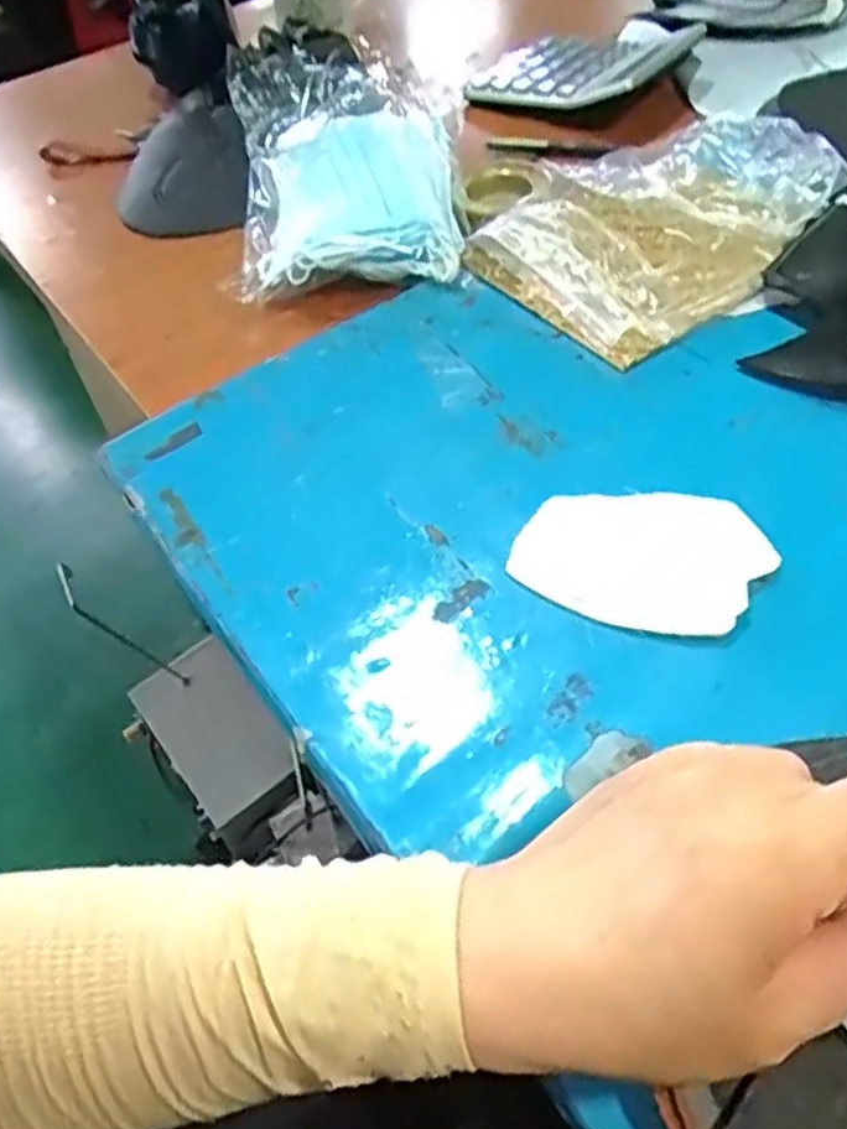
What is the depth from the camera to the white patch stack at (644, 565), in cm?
38.0
